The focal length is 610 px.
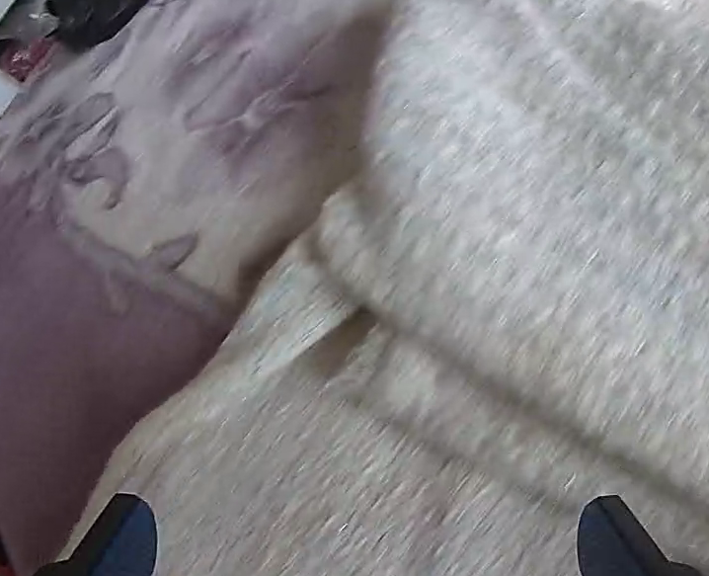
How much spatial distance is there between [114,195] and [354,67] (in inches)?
8.57

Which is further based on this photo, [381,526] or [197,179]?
[197,179]

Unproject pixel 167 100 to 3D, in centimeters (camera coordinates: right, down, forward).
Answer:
(-14.9, -15.2, 45.3)

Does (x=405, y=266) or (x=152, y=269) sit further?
(x=152, y=269)

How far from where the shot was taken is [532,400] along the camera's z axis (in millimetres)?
196

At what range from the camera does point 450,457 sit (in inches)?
8.61

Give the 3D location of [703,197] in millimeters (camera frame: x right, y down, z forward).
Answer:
(126, -35, 192)

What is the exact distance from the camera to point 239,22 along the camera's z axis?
0.445m

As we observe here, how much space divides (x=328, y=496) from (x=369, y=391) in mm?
47

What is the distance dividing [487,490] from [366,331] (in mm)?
85

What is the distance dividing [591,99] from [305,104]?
18.1cm

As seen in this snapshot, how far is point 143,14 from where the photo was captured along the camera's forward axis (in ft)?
1.869

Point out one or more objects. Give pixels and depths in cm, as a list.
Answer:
- cream fuzzy garment [701, 276]: 18.2 cm
- bed [180, 78]: 45.7 cm

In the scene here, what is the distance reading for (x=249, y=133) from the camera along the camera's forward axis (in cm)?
37.2

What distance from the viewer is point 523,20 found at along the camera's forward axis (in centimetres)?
25.0

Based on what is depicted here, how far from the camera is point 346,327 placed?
10.45 inches

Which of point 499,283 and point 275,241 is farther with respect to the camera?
point 275,241

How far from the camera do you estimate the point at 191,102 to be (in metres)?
0.431
